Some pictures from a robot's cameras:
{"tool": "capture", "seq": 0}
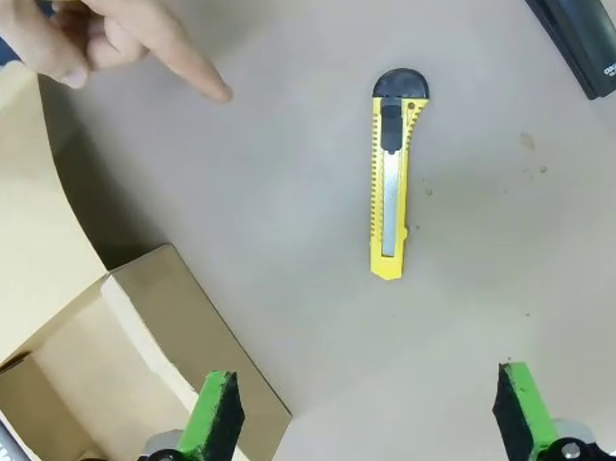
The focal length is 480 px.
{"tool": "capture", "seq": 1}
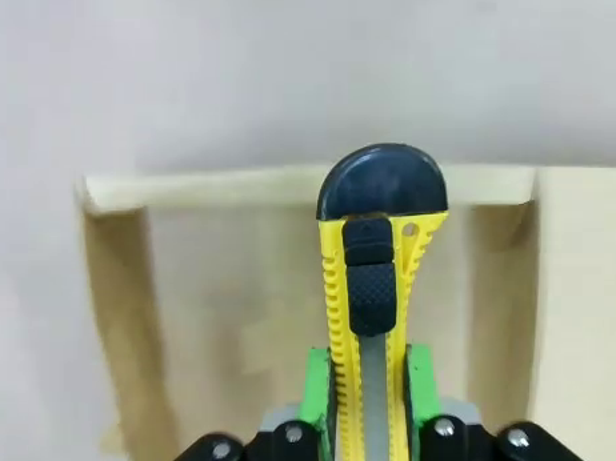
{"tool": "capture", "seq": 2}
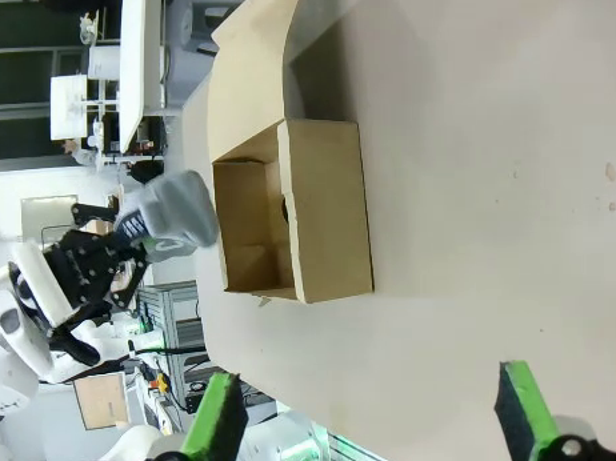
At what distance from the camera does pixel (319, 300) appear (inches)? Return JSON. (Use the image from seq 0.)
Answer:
{"value_in": 14.3}
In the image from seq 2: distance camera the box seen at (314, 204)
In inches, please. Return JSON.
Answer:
{"value_in": 18.5}
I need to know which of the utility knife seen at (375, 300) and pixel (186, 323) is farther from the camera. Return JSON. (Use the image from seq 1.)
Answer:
{"value": "pixel (186, 323)"}
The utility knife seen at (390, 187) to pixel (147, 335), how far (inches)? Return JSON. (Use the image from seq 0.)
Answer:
{"value_in": 7.6}
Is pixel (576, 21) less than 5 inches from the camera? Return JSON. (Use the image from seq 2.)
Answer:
{"value": false}
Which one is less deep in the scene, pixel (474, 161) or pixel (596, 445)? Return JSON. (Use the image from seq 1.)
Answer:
{"value": "pixel (596, 445)"}
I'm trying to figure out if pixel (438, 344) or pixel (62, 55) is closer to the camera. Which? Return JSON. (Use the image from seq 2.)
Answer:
{"value": "pixel (438, 344)"}
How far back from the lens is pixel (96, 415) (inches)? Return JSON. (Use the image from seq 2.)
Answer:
{"value_in": 112.2}
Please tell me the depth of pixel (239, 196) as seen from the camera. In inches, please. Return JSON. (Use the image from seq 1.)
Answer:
{"value_in": 7.1}
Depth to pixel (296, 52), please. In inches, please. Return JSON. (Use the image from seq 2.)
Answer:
{"value_in": 23.8}
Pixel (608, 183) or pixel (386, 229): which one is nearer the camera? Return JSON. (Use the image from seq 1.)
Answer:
{"value": "pixel (386, 229)"}
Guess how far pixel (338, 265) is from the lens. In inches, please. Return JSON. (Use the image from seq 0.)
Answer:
{"value_in": 13.9}
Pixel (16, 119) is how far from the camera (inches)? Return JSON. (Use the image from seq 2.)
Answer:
{"value_in": 199.4}
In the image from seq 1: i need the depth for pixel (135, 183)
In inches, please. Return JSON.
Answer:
{"value_in": 7.0}
